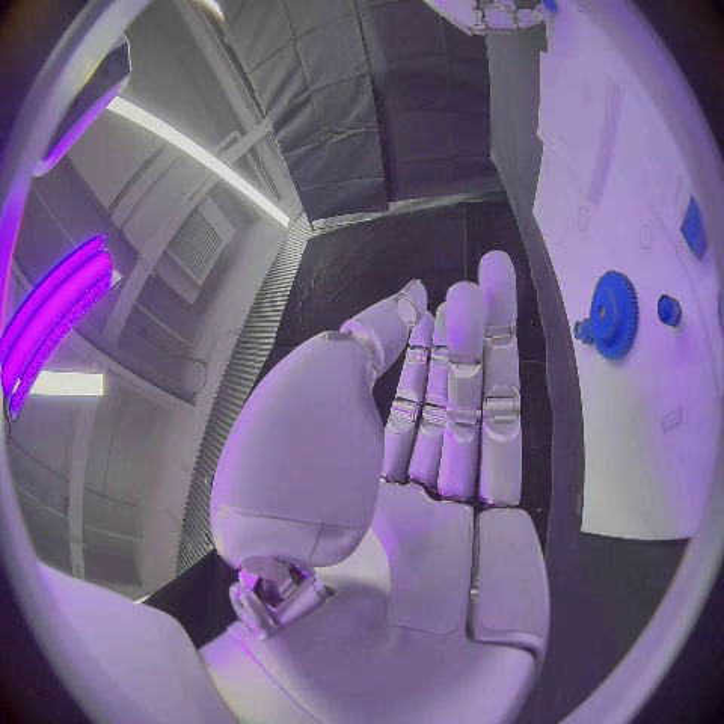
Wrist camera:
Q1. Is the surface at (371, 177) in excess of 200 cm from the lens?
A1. no

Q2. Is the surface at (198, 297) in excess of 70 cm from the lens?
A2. yes

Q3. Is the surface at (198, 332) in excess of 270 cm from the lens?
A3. no

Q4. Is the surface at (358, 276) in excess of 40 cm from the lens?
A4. yes

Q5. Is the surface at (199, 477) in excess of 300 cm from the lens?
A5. no

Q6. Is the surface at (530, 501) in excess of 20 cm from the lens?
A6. yes

